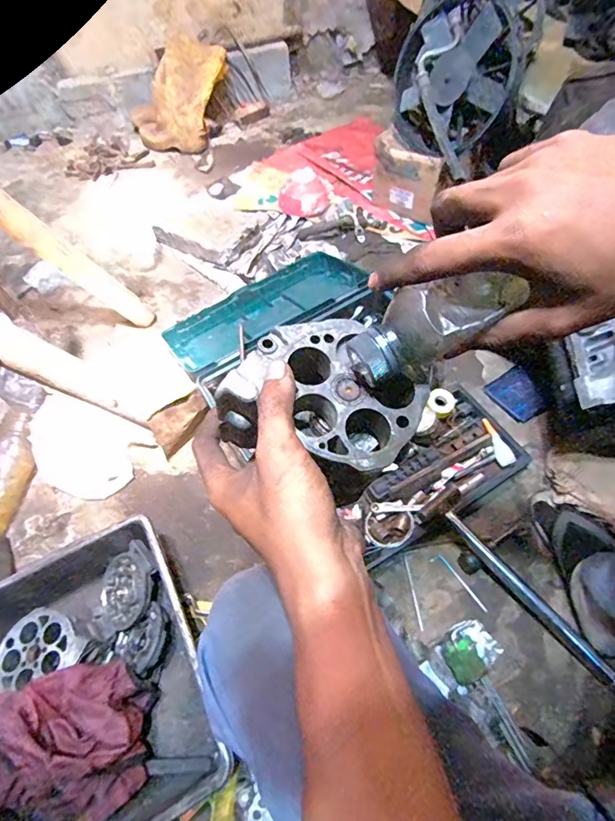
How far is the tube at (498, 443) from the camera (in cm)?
86.7
